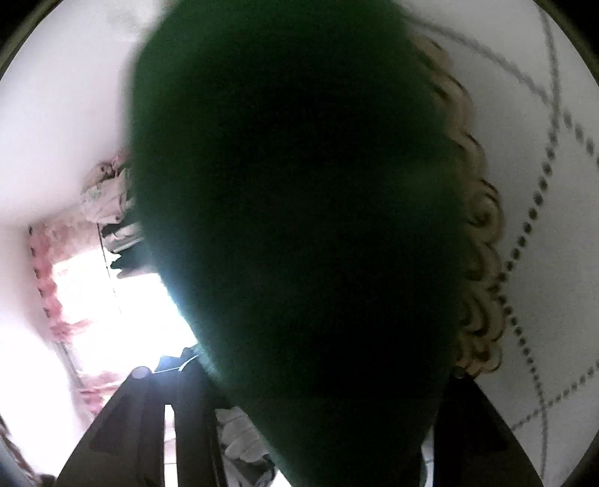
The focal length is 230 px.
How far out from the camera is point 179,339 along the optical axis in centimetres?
171.5
